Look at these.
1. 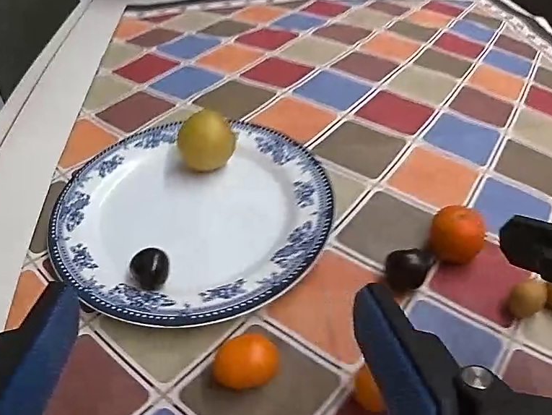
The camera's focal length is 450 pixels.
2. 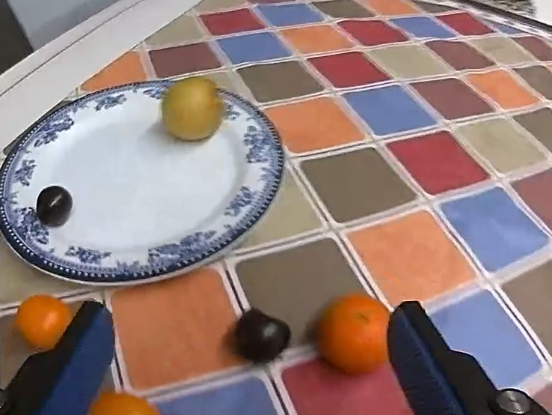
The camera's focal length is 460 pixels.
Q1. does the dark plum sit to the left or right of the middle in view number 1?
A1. left

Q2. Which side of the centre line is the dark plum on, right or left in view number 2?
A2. left

